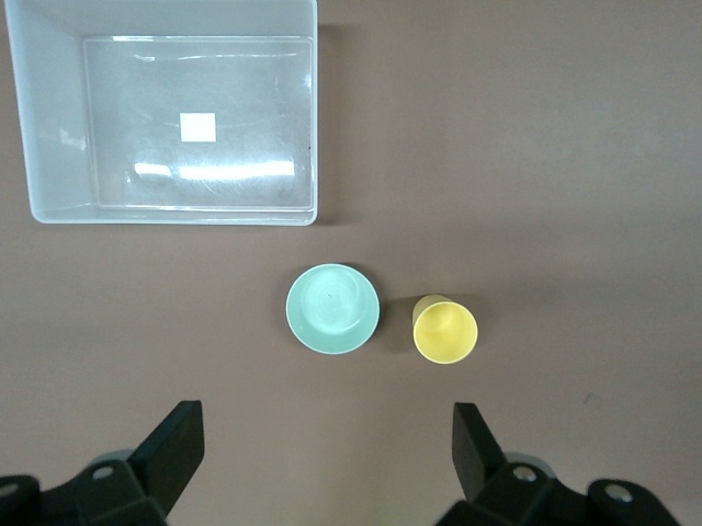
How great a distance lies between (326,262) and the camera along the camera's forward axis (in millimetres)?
577

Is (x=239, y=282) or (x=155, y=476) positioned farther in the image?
(x=239, y=282)

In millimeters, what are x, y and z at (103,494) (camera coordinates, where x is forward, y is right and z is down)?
(97, -57, 52)

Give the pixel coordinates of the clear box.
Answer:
[51,133]

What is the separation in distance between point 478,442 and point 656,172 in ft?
1.930

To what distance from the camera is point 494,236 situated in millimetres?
569

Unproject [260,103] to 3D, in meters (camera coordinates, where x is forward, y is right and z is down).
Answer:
(0.542, -0.120, -0.210)

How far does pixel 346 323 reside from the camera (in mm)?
589

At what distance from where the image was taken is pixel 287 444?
62.3cm

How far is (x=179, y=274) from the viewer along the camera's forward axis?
581mm

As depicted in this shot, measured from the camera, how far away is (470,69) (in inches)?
20.98

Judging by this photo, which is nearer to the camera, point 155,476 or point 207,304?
point 155,476

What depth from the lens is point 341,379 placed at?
1.987ft

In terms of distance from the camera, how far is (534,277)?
1.895 ft

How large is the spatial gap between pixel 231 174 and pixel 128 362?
12.08 inches

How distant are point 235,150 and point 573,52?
446 mm

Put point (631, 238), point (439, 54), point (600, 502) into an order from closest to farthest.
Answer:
point (600, 502), point (439, 54), point (631, 238)

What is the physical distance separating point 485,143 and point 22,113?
1.757 ft
